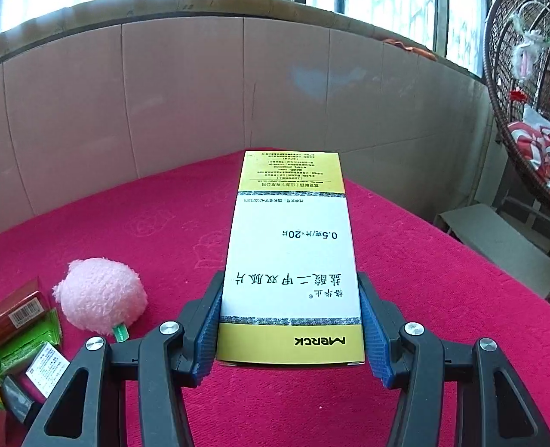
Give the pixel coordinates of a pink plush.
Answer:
(100,293)

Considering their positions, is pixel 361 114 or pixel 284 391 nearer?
pixel 284 391

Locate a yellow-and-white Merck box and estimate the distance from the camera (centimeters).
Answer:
[291, 265], 10.9 centimeters

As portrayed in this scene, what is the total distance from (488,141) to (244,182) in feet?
6.020

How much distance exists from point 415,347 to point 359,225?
0.687 feet

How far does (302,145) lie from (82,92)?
0.428 metres

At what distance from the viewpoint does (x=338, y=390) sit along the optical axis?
13.5 cm

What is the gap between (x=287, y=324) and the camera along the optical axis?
0.311ft

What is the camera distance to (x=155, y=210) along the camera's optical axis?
0.997 ft

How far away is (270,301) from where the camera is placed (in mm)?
100

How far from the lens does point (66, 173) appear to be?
303mm

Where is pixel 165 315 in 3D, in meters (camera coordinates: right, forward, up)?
(-0.084, 0.183, -0.070)

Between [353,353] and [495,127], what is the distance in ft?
6.237

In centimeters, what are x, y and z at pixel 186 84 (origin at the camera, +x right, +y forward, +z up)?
(-13.8, 35.3, 21.1)

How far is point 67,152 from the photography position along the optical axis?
0.291m

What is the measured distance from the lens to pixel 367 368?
14.5 centimetres

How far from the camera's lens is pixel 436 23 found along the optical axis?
0.798 meters

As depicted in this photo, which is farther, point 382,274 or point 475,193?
point 475,193
